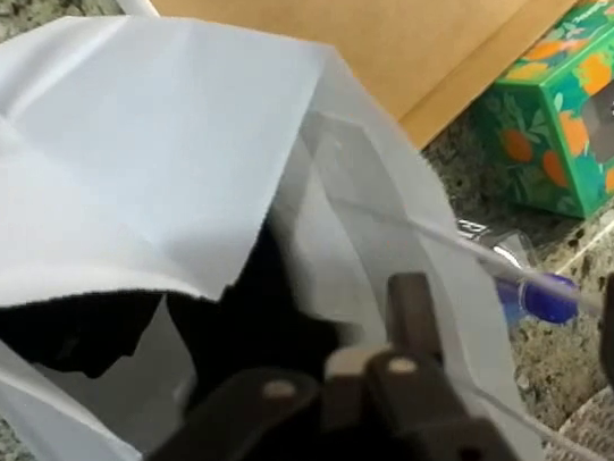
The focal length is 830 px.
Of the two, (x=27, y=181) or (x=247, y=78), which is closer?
(x=247, y=78)

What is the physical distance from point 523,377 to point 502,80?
0.222 metres

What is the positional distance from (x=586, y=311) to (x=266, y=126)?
0.452 metres

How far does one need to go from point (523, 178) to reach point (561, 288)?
0.570ft

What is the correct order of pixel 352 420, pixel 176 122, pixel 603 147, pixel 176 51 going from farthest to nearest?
pixel 603 147, pixel 176 51, pixel 176 122, pixel 352 420

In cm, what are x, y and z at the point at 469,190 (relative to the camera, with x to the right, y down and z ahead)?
(13.5, -3.3, 68.2)

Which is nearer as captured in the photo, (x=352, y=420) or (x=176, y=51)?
(x=352, y=420)

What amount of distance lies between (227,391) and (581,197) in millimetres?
547

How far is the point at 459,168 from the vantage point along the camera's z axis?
673mm

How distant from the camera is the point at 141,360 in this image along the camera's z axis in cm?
53.8

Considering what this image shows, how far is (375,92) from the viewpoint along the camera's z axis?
618mm

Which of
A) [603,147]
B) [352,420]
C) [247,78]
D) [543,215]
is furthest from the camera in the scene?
[543,215]

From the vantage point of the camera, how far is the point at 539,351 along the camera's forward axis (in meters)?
0.595

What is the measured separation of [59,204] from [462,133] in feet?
1.518

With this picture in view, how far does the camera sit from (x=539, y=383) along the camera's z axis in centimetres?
60.0

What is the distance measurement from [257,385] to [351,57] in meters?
0.506

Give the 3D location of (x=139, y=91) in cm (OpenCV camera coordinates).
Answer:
(-5.9, -4.9, 30.4)

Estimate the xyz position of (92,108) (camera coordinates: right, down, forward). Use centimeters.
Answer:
(-8.0, -4.6, 32.2)

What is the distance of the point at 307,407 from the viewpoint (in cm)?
11.7

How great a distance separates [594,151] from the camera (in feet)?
2.027

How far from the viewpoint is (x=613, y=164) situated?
62.9cm

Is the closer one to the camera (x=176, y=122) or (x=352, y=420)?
(x=352, y=420)

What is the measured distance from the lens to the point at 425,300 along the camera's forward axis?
15.4 cm
